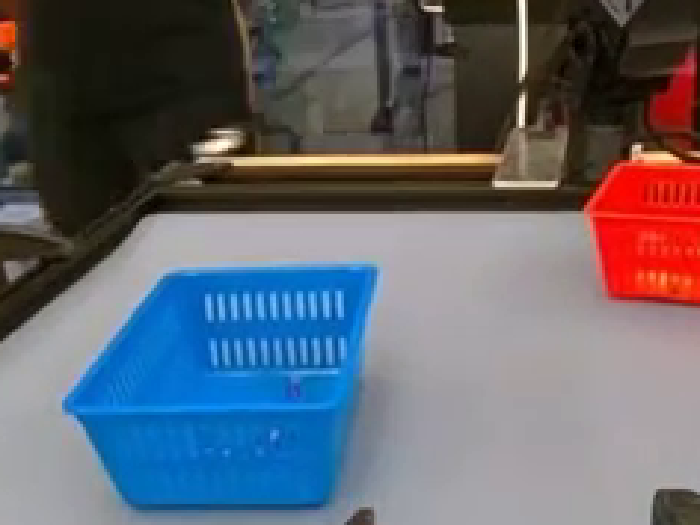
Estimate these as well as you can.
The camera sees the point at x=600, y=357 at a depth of 50.3 centimeters.
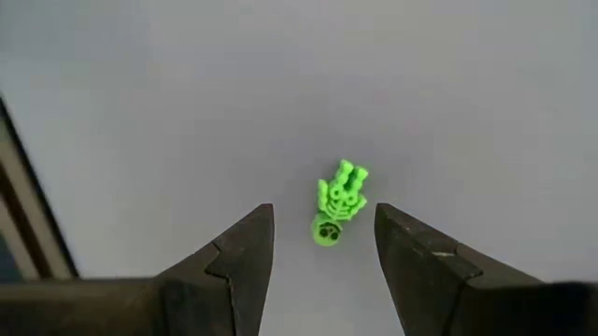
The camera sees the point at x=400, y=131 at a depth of 12.2 centimeters.
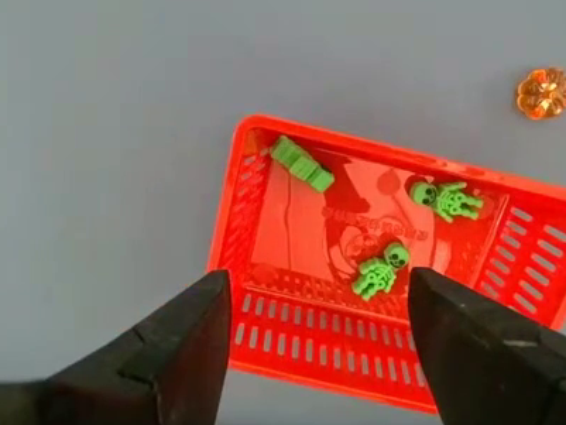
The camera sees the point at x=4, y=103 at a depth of 22.7 centimeters.
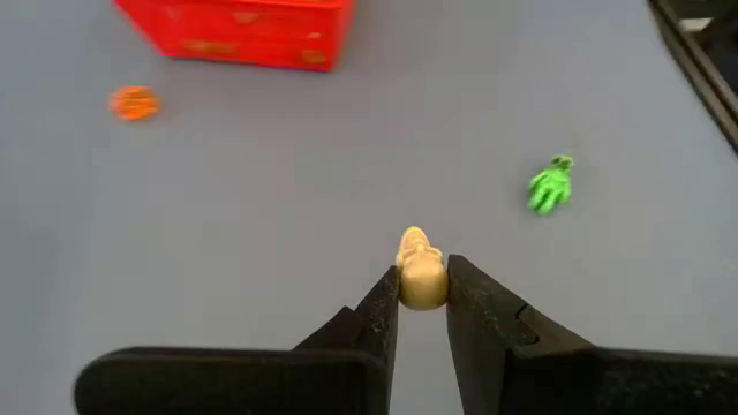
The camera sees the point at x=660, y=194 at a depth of 20.1 centimeters.
